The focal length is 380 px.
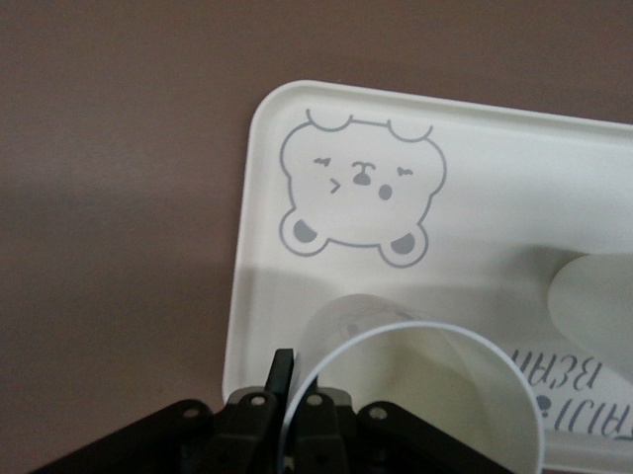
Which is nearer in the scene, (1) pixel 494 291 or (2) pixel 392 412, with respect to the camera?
(2) pixel 392 412

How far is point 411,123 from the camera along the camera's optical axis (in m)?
0.236

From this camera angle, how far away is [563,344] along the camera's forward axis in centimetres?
24.9

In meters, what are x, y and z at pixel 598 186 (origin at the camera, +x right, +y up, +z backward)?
(0.177, 0.035, -0.240)

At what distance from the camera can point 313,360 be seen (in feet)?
0.436

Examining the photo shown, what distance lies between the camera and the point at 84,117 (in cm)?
23.5

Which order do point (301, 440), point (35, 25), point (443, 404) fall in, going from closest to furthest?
point (301, 440), point (443, 404), point (35, 25)

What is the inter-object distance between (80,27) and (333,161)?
0.571 ft

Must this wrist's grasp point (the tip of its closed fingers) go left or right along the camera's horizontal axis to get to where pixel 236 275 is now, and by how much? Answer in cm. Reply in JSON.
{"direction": "left", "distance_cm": 4.0}

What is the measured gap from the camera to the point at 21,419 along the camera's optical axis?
0.250 meters

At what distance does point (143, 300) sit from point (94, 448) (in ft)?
0.527

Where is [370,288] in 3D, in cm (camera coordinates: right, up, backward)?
(3.2, -3.0, -24.4)

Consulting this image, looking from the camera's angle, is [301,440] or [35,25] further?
[35,25]

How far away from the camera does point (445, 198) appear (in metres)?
0.240

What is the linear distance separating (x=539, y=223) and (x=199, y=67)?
0.768 ft

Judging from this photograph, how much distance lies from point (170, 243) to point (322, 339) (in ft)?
0.440

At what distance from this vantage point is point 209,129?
23.7cm

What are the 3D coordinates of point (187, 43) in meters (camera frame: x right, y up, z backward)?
(-0.081, 0.121, -0.233)

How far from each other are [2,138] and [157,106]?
9.8 cm

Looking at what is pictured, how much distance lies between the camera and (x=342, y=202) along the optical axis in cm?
23.9

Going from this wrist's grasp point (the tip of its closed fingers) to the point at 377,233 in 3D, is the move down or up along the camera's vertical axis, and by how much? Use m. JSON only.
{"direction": "up", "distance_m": 0.067}

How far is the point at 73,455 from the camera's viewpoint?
0.093 metres

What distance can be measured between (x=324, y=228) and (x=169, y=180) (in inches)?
4.00

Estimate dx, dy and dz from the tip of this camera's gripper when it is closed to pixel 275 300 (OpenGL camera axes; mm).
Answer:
(-18, 25, -79)

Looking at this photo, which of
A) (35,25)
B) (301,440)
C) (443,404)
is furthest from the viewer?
(35,25)

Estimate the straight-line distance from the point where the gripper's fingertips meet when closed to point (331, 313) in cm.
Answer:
5.7
